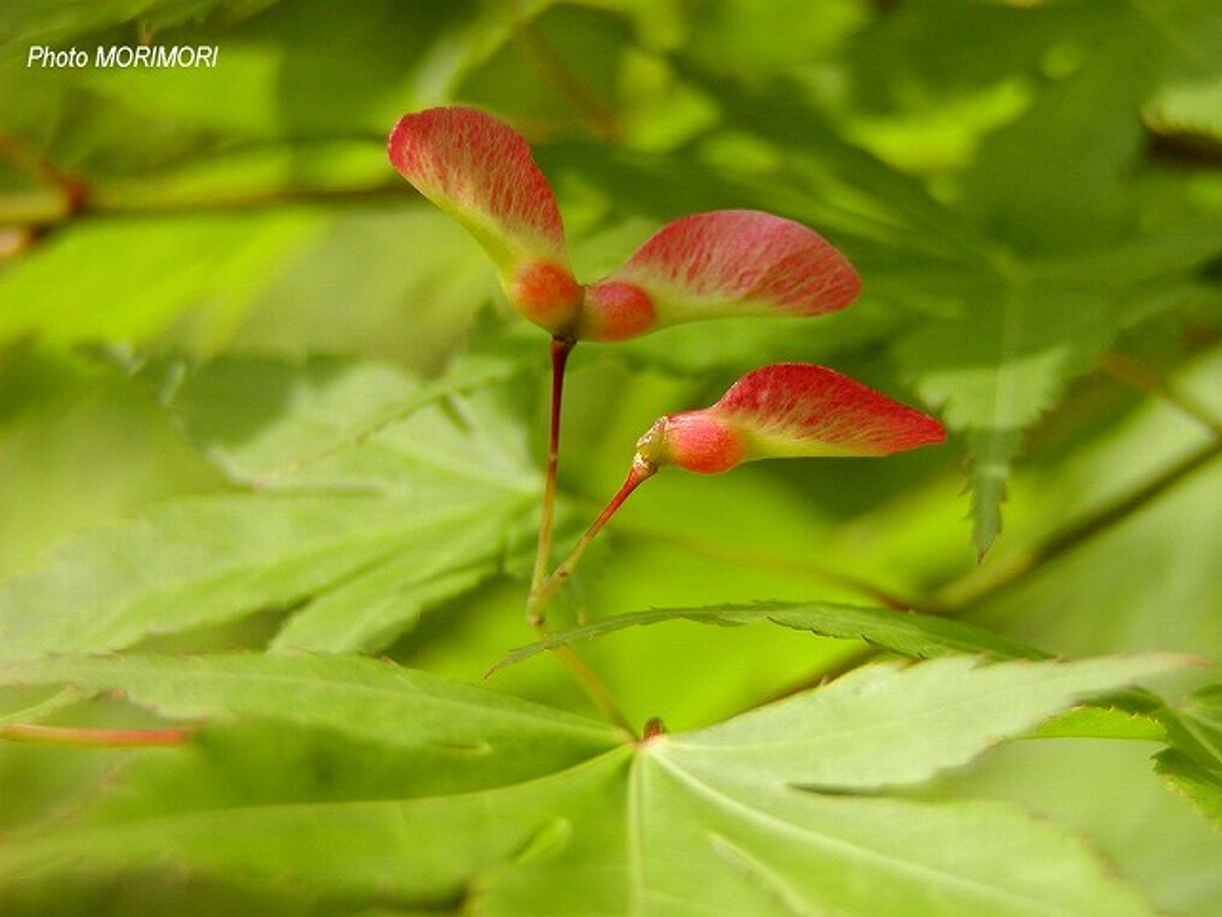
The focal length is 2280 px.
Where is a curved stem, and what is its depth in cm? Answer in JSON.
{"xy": [550, 470], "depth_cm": 12.3}
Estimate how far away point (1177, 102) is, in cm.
15.5
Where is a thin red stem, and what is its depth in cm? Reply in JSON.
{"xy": [585, 541], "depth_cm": 12.0}
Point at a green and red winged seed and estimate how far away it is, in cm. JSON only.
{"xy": [646, 279], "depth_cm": 12.2}
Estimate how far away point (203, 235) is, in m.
0.193
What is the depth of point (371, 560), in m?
0.141
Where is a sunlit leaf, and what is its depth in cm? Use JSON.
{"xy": [814, 621], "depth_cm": 10.9}
